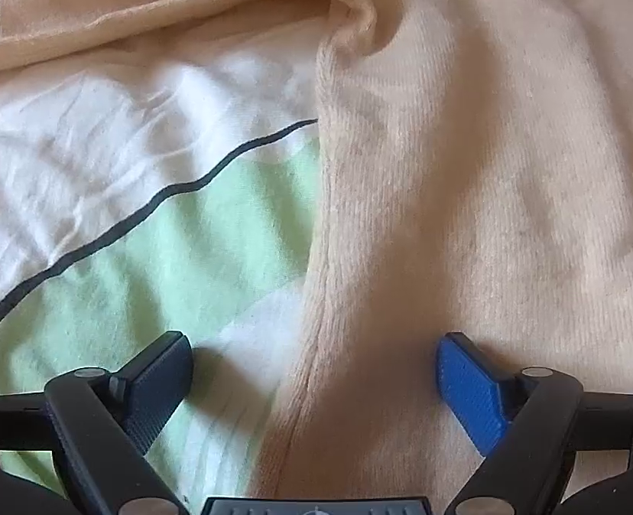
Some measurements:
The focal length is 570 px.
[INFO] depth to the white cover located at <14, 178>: 18 cm
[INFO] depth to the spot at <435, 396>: 14 cm
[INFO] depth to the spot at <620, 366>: 14 cm
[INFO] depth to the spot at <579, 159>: 17 cm
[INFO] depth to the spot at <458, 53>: 20 cm
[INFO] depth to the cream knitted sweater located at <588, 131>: 18 cm
